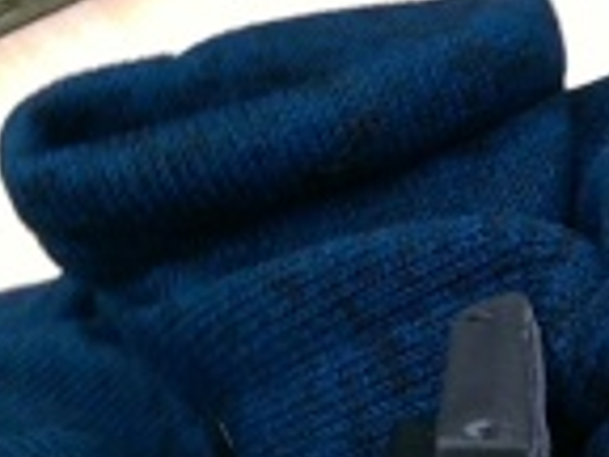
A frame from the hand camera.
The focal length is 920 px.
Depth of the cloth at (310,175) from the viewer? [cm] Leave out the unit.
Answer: 14.7
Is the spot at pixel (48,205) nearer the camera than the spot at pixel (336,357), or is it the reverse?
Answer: spot at pixel (336,357)
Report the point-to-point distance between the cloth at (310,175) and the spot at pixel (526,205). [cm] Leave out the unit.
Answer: 3.4
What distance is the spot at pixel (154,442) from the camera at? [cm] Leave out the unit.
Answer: 13.5
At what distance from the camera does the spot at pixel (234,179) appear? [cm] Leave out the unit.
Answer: 14.5
